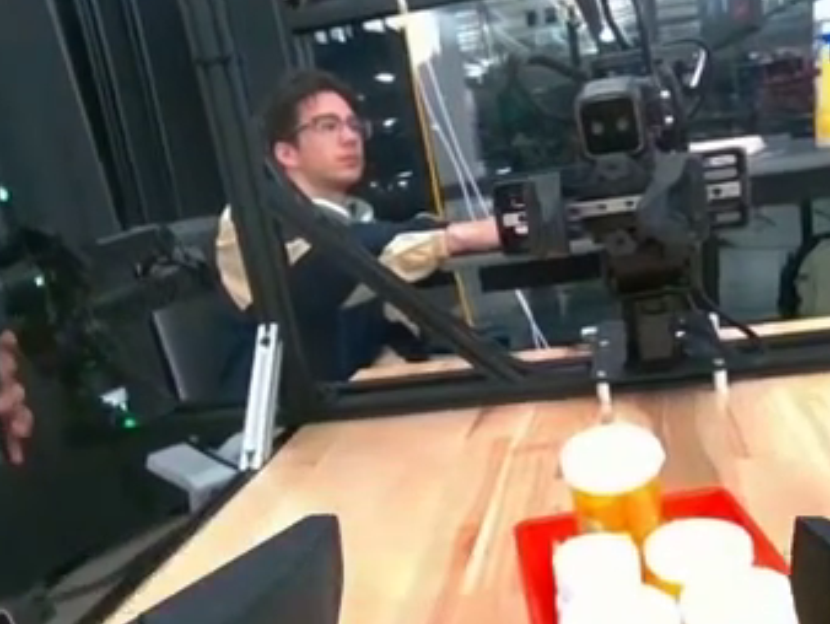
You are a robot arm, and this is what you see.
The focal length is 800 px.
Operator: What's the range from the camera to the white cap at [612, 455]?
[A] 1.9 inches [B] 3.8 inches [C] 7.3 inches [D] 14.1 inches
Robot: D
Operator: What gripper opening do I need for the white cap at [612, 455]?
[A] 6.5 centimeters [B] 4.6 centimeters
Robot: B
